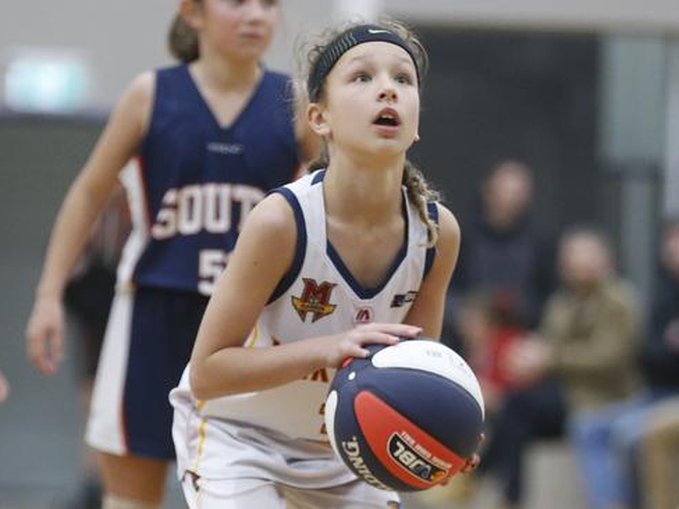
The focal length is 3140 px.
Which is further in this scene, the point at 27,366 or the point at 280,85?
the point at 27,366

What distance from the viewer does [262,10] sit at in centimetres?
888

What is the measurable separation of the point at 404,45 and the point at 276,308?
0.68 metres

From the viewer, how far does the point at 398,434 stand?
6.42 m

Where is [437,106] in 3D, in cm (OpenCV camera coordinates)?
(66, -99, 2104)

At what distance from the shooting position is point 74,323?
1973 cm

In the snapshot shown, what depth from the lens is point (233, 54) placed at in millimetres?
8955

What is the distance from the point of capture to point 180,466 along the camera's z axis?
7550 millimetres

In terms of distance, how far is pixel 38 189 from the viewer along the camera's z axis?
68.0 feet

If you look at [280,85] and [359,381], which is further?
[280,85]

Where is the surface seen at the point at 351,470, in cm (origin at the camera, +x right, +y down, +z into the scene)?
(3, 47, 676)

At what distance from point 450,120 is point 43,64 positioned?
3003 millimetres

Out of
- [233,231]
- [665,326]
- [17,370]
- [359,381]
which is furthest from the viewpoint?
[17,370]

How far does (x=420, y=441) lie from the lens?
644cm

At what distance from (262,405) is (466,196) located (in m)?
13.7

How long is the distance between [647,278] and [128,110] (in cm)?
1260

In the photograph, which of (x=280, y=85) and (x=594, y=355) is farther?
(x=594, y=355)

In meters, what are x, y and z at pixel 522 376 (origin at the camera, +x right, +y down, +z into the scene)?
(1.01, 0.67, 17.38)

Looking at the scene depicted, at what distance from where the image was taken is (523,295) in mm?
18087

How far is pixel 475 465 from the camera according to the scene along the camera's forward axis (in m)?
6.91

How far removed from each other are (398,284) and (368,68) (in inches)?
21.5

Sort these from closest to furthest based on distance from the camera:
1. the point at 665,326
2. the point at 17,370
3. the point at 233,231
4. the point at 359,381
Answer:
the point at 359,381 < the point at 233,231 < the point at 665,326 < the point at 17,370

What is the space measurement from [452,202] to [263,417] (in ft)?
44.2
